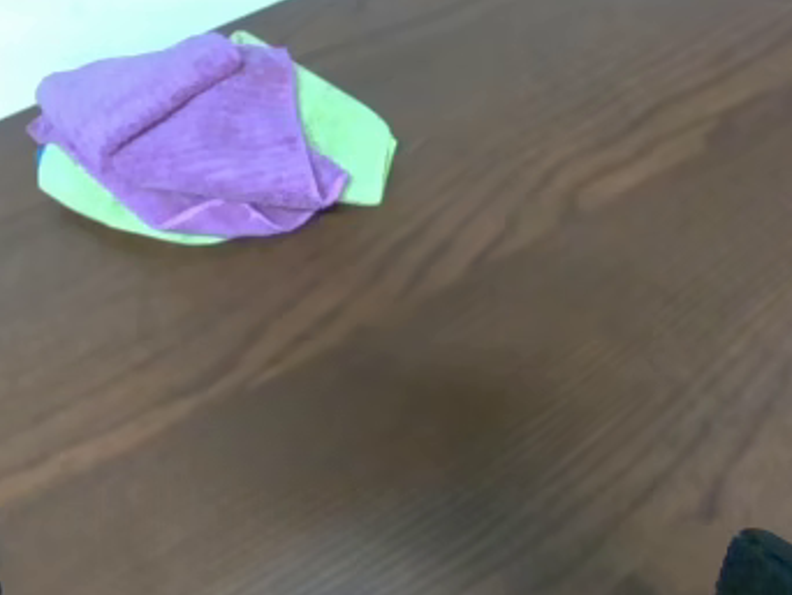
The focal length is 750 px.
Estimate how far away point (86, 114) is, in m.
0.47
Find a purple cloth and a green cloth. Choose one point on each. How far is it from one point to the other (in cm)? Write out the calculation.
Purple cloth: pixel (174, 119), depth ≈ 45.5 cm
Green cloth: pixel (348, 135), depth ≈ 48.4 cm
Difference across the image ≈ 10.5 cm
Depth difference = 48.4 - 45.5 = 2.9 cm
Straight-line distance = sqrt(difference across the image^2 + depth difference^2) = sqrt(10.5^2 + 2.9^2) = 10.9 cm
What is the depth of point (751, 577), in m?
0.09
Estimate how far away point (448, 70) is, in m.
0.56
